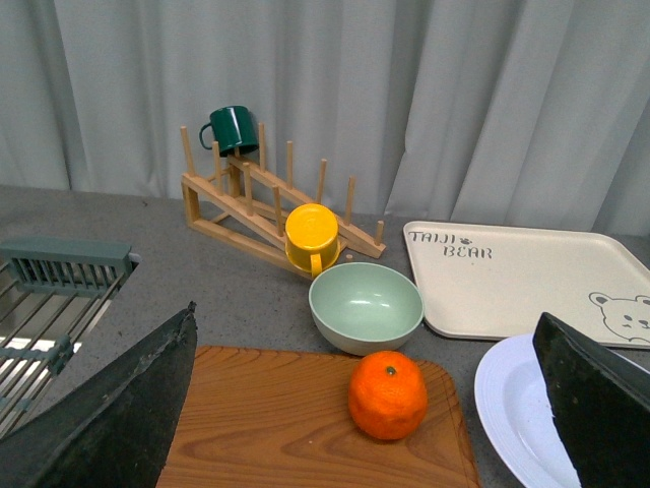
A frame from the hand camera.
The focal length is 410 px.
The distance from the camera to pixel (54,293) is 25 inches.
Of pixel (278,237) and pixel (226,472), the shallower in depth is pixel (226,472).
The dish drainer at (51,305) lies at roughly 24 inches from the camera.
